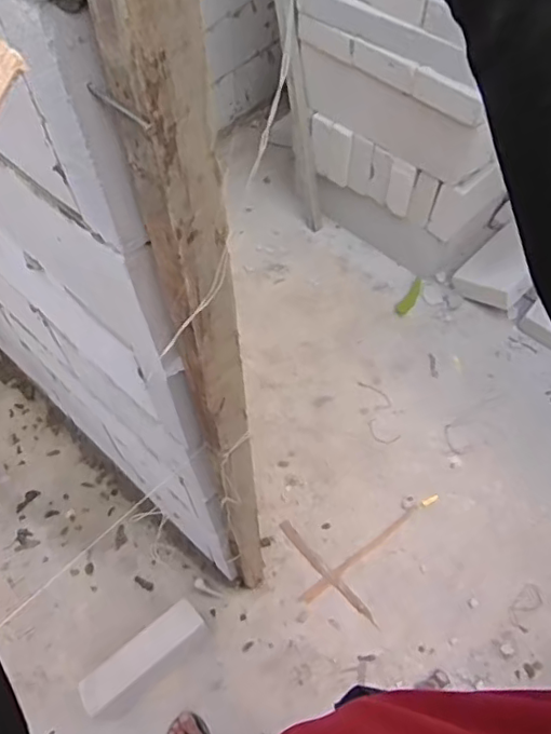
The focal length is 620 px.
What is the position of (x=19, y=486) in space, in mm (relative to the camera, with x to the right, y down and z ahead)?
(-682, 318, 1612)

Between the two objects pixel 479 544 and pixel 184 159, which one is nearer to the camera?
pixel 184 159

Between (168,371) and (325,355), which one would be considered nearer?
(168,371)

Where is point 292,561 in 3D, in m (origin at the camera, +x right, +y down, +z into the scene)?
(0.042, 0.488, 1.521)

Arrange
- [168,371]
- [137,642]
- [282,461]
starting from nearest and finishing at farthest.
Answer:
[168,371], [137,642], [282,461]

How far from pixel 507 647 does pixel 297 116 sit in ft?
5.048

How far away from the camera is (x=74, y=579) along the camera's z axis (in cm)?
148.4

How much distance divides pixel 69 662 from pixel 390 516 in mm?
858

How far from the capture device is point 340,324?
1911 mm

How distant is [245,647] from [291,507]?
35.9 centimetres

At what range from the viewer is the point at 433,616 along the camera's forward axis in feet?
4.745

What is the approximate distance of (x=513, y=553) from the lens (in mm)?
1533

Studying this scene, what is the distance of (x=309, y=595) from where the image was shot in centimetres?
148.5

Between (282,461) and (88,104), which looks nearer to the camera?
(88,104)

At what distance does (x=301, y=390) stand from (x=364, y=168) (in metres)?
0.710

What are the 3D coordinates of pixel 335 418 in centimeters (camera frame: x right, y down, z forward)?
(17.1, 14.7, 175.5)

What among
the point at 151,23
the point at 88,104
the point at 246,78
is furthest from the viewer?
the point at 246,78

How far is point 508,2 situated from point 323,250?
6.600 feet

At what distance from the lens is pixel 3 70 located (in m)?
0.246

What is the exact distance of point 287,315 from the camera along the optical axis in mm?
1873

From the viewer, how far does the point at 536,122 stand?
0.905 feet

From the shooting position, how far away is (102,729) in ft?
4.324

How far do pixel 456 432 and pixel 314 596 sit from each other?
59.7cm
